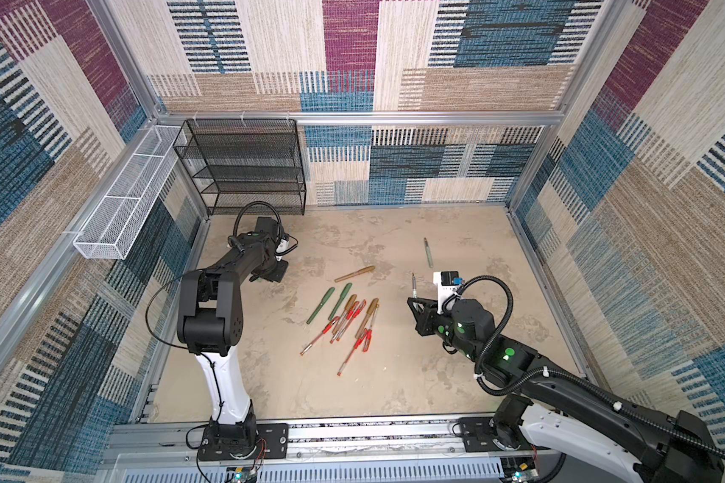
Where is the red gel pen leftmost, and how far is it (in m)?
(326, 329), 0.922 m
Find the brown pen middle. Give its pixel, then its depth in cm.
(348, 306), 95.8 cm
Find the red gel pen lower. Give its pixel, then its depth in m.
(360, 338), 0.904 m
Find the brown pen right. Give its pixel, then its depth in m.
(370, 312), 0.951 m
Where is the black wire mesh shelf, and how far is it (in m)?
(239, 167), 1.111 m
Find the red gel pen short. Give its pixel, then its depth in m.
(369, 337), 0.906 m
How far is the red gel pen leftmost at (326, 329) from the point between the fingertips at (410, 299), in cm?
27.8
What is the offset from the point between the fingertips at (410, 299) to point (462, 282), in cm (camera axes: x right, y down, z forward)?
8.6, -5.7, -11.5
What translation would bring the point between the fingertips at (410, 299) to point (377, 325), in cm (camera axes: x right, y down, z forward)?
-6.5, 10.3, 15.1
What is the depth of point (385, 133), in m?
1.028
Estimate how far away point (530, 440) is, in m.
0.629
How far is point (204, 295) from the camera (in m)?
0.575
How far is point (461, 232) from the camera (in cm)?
115.5
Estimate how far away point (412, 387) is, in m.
0.823
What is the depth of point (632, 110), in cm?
73.1
